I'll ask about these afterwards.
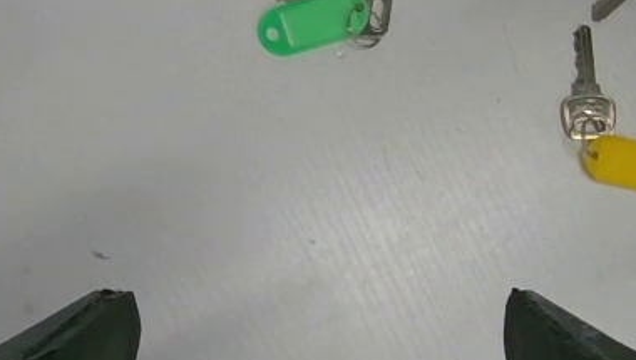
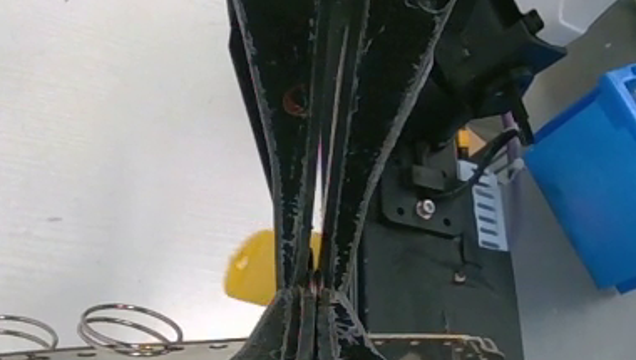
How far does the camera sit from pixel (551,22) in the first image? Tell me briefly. Close to 0.336 meters.
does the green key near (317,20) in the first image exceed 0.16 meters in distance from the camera yep
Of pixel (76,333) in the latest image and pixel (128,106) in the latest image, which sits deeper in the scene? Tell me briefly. Pixel (128,106) in the latest image sits farther back.
